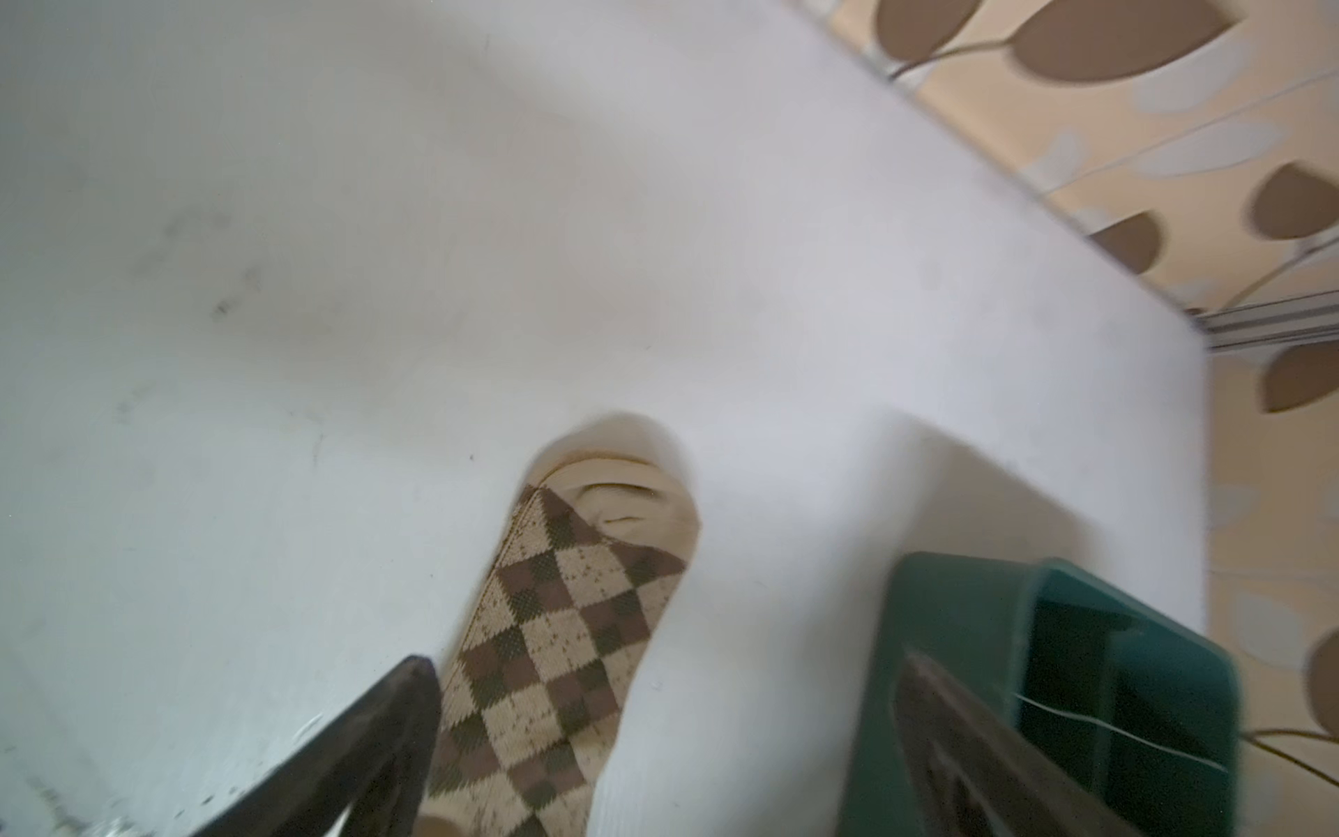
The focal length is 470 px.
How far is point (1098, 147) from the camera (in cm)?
37.4
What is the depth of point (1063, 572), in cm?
22.6
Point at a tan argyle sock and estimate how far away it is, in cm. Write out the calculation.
Location: (602, 533)
Edges: (469, 625), (628, 687)
Span in the image = sqrt((628 - 469)**2 + (687 - 625)**2) = 171 px
Physical span ~ 7.7 cm
Depth = focal length * physical span / span in the image = 470 * 7.7 / 171 = 21.2 cm
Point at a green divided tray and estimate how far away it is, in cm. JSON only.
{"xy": [1081, 660], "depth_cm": 28.0}
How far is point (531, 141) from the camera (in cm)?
22.0
